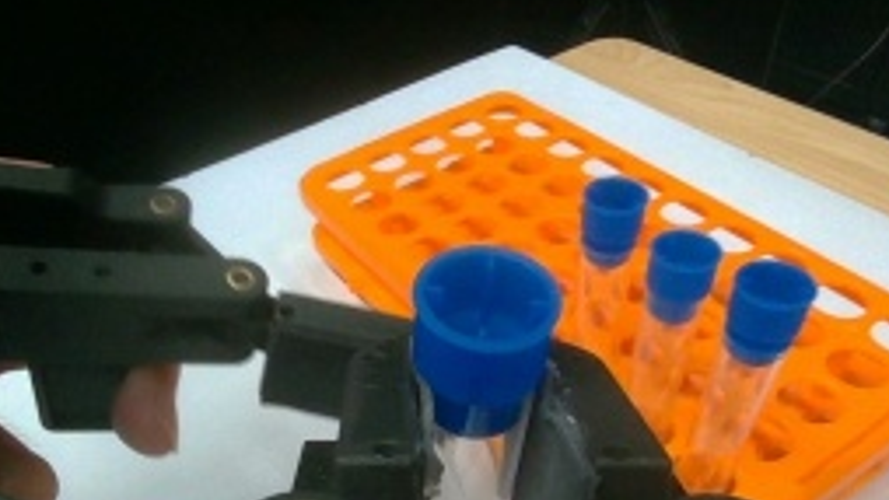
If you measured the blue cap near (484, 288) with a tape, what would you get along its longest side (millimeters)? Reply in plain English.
Taking its longest dimension, the blue cap near (484, 288) measures about 19 millimeters.
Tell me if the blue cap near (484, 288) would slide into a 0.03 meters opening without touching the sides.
yep
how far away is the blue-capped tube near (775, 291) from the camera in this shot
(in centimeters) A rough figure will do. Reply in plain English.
The estimated depth of the blue-capped tube near (775, 291) from the camera is 16 centimeters.
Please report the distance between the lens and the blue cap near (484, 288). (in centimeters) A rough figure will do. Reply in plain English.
The z-distance from the camera to the blue cap near (484, 288) is 7 centimeters.
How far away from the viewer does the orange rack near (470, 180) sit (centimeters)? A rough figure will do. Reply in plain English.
The depth of the orange rack near (470, 180) is 33 centimeters.
